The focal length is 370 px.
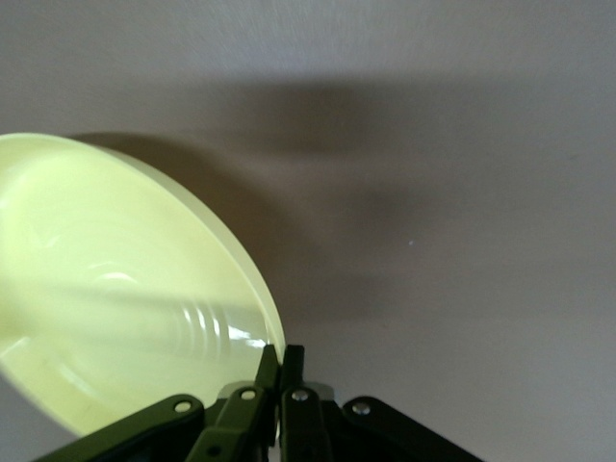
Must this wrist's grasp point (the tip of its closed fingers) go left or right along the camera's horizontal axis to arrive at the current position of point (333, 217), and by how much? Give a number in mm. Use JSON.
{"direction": "right", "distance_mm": 22}

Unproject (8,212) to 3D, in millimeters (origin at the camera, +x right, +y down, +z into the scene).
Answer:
(-138, -9, 169)

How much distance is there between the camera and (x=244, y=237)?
0.190 m

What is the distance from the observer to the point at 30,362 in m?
0.193

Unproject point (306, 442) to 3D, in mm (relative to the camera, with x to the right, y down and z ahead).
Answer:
(-1, 51, 89)

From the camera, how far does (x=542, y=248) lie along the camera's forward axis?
19.2 centimetres

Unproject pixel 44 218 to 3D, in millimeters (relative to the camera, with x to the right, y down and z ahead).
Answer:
(-122, -6, 170)

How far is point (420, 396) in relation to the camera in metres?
0.236

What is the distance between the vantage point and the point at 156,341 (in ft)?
0.618

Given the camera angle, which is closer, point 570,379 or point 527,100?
point 527,100

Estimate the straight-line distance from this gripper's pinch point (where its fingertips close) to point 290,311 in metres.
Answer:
0.048

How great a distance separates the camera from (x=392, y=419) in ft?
0.342

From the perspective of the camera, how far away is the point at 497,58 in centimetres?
15.5

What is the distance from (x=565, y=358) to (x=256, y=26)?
0.249 m

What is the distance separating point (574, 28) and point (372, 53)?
0.082 m

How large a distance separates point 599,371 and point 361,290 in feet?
0.530

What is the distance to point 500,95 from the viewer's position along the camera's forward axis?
0.161 meters

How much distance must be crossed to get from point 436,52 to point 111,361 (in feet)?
0.720

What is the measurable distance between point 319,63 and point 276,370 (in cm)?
12.5

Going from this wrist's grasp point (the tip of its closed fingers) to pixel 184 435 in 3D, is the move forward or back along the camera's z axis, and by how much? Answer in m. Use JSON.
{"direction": "back", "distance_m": 0.060}

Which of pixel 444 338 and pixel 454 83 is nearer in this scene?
pixel 454 83

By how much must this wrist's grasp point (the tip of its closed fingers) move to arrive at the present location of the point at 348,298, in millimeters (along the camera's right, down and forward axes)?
(32, -23, 42)

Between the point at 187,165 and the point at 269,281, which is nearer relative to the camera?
the point at 187,165

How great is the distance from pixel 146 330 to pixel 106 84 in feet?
0.385

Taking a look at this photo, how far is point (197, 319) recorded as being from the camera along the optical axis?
17.6 cm
